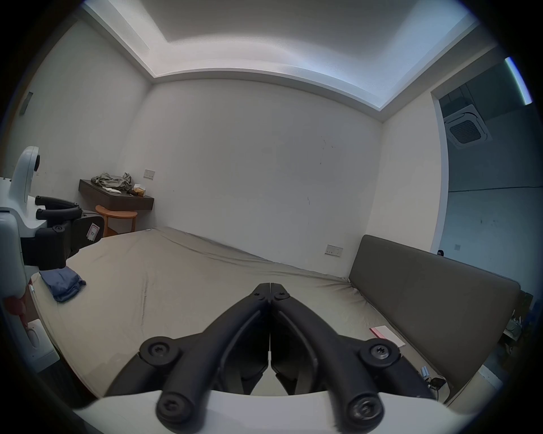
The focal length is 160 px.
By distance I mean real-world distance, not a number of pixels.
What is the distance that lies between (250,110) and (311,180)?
0.98 metres

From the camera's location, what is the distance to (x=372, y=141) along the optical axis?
1435 mm

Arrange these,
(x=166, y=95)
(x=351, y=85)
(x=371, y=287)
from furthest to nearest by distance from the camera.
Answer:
(x=166, y=95), (x=351, y=85), (x=371, y=287)

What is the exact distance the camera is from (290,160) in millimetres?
1466

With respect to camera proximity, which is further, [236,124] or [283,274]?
[236,124]

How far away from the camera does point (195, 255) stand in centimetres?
108.8

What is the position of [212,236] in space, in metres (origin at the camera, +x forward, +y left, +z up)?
(1.511, 0.582, -0.186)

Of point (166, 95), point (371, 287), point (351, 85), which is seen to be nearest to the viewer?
point (371, 287)

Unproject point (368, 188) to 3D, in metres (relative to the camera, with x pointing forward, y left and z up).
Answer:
(1.463, -1.012, 0.305)

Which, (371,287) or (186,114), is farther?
(186,114)

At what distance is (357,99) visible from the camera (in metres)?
1.27

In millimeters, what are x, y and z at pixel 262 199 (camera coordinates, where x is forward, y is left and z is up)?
(1488, 86, 164)

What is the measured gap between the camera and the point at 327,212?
58.37 inches

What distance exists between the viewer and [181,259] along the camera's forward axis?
3.117 feet

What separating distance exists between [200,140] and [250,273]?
1.41 metres

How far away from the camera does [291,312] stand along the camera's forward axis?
2.84 inches

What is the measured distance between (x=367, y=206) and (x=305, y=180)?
708 mm

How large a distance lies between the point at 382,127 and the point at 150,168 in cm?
279.2

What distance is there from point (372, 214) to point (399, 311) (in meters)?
1.02

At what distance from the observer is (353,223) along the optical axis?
4.863 ft

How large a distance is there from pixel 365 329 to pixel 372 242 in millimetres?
791

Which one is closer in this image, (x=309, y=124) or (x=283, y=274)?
(x=283, y=274)

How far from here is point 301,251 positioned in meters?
1.50
